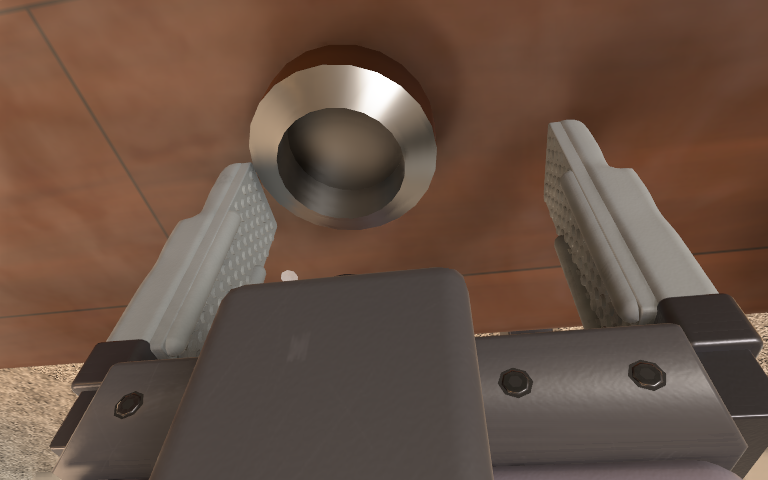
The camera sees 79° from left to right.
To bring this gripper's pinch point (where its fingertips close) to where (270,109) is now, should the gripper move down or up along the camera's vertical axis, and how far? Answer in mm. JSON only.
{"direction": "up", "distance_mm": 18}

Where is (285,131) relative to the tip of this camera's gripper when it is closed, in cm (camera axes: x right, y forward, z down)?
(-3.7, -0.7, -1.4)

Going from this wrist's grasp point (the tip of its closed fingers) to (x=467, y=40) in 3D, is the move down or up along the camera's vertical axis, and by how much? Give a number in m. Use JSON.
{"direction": "up", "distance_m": 0.040}

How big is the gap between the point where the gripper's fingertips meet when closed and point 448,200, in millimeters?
30

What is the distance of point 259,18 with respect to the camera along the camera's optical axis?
0.455ft

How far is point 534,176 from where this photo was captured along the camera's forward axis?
17.0 cm

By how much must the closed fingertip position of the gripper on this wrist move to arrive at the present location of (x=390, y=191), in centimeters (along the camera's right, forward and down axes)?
(-0.3, 0.0, 0.4)

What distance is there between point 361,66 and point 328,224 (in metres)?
0.057

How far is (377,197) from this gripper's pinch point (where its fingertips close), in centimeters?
1.1

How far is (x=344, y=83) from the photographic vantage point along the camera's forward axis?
0.131 m

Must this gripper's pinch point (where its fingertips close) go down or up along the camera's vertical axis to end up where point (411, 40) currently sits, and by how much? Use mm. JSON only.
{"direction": "up", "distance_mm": 40}

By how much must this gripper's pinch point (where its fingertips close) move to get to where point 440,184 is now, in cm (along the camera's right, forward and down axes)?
(1.6, 1.8, 0.0)

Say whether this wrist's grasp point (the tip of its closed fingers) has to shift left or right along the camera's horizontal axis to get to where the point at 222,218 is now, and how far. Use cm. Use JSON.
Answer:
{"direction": "left", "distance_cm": 5.1}

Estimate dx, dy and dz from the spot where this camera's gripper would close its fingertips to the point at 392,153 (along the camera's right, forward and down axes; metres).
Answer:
(-0.002, 0.003, -0.009)

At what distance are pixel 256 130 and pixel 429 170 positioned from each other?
0.181ft

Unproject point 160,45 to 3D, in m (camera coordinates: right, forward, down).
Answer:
(-0.070, 0.145, -0.061)

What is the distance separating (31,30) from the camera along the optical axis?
0.472 ft

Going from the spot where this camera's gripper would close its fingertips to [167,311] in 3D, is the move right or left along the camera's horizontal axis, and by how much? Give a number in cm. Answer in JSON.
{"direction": "left", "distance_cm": 5.4}

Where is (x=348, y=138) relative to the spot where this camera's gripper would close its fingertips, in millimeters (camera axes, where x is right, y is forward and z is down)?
(-17, 0, -14)

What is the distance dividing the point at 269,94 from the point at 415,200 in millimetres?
57
